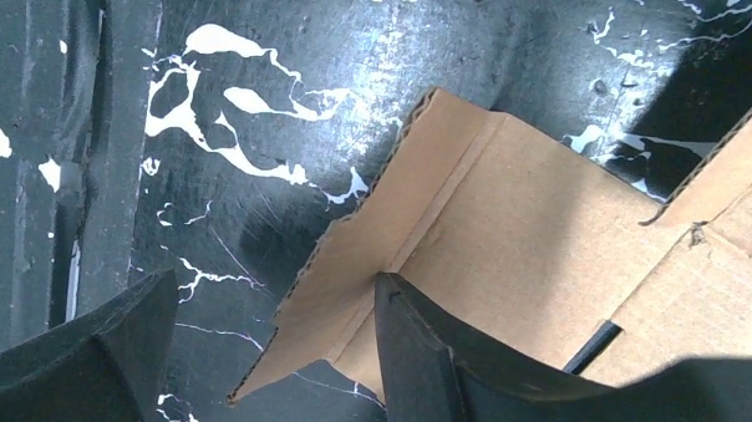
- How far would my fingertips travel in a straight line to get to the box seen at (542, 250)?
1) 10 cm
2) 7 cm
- 2) 7 cm
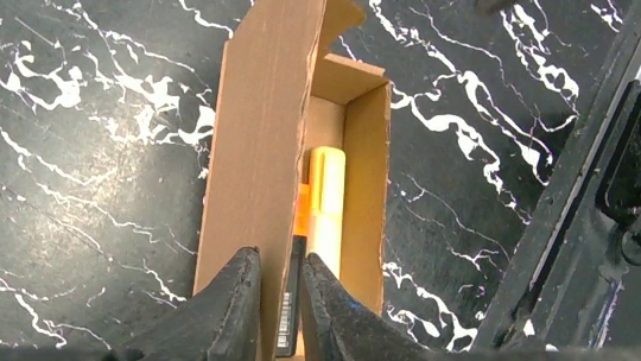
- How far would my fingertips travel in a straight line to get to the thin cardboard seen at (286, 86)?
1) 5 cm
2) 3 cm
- 1) 5 cm
